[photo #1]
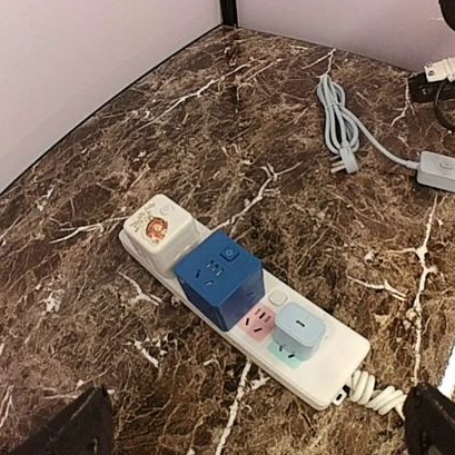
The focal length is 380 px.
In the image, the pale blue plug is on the right.
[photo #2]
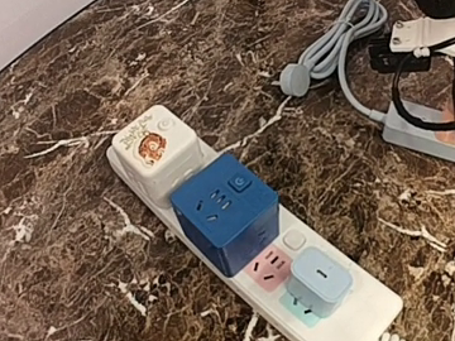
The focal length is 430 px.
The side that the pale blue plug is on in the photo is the right.
